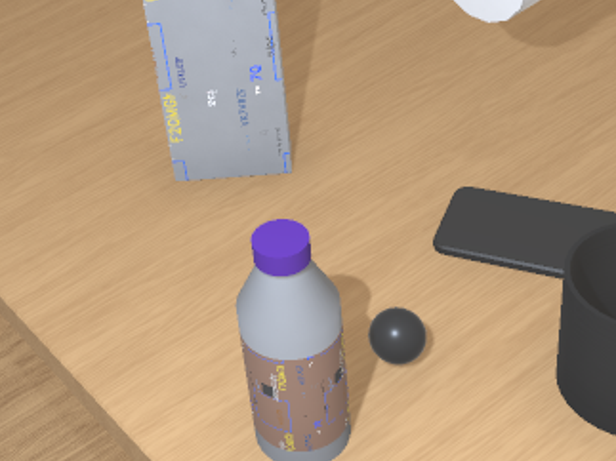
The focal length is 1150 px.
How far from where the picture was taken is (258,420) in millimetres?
669

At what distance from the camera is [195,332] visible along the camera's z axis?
2.507 feet

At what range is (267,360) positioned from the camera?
0.623m

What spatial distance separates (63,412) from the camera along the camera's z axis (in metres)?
1.833

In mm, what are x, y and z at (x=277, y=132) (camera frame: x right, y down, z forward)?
(-22, -72, 857)

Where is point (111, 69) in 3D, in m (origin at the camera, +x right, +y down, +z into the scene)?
(-0.174, -0.144, 1.015)

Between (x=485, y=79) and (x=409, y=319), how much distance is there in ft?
1.017

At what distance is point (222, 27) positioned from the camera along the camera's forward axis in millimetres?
796

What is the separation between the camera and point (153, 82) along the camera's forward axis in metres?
0.993

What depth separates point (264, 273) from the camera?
604mm

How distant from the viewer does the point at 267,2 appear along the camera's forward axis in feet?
2.575
